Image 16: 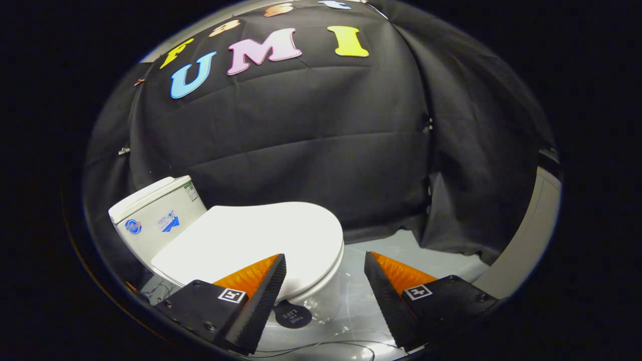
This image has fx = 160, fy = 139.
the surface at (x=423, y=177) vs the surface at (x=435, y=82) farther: The surface at (x=423, y=177).
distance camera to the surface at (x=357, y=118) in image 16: 25.2in.
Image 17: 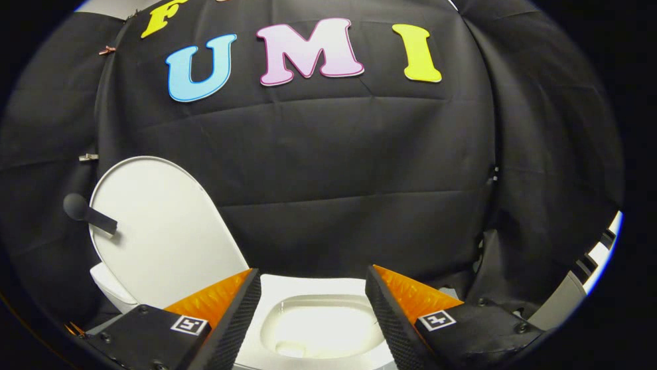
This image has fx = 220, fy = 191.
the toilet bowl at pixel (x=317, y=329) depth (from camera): 18.0in.
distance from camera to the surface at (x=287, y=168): 28.8in.
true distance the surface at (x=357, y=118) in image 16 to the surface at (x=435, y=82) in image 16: 19.0in.
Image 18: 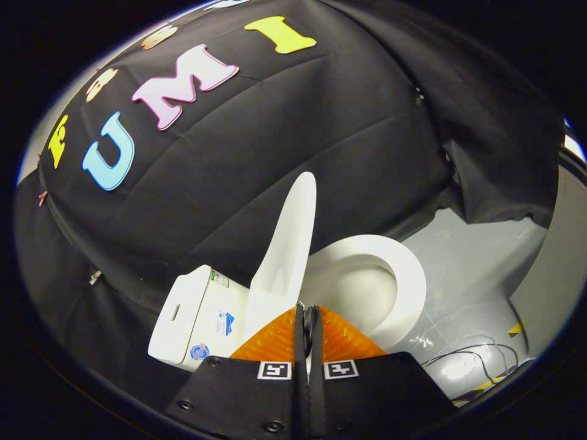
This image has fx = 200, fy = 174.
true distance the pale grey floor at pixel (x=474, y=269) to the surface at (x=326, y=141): 32.4in.
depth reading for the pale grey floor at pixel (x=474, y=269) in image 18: 21.1in.
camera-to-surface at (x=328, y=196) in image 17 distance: 29.9in.
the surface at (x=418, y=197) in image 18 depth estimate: 32.2in.
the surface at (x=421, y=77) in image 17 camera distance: 26.6in.
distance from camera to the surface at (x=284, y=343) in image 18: 3.6in.
